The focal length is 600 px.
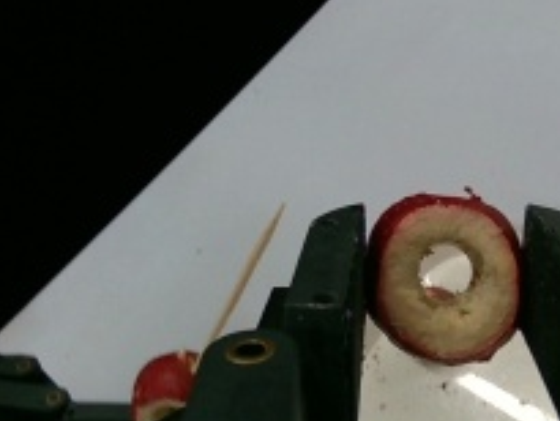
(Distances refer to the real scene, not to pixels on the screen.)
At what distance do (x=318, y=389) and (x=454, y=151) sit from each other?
270 mm

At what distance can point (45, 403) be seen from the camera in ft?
0.761

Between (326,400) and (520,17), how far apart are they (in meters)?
0.364

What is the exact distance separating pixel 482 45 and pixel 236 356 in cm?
35.7

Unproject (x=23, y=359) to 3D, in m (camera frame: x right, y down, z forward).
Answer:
(-0.098, 0.058, 0.252)

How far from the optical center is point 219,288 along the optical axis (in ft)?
1.242

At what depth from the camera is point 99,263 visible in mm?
520

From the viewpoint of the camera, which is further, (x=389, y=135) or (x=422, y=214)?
(x=389, y=135)

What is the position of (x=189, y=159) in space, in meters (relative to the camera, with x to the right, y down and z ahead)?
(-0.077, -0.045, 0.552)

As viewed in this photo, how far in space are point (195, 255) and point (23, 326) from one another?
0.190 m

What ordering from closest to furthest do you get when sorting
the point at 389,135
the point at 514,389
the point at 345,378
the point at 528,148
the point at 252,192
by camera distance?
1. the point at 345,378
2. the point at 514,389
3. the point at 528,148
4. the point at 389,135
5. the point at 252,192

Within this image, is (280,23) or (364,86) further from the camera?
(280,23)

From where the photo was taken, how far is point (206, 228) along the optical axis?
444 mm

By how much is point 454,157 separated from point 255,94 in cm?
28.4

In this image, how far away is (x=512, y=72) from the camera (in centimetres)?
33.5

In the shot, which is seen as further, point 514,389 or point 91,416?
point 91,416

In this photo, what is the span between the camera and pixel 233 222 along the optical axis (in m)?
0.425

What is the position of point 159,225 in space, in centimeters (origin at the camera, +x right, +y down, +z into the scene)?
(-9.2, 1.2, 49.7)

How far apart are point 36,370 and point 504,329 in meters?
0.212

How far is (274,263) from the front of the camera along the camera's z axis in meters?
0.359

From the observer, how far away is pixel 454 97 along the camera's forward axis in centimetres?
35.5

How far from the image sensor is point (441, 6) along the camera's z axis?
0.449 meters

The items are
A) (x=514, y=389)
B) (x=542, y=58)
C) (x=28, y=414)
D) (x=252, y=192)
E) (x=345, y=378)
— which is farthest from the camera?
(x=252, y=192)
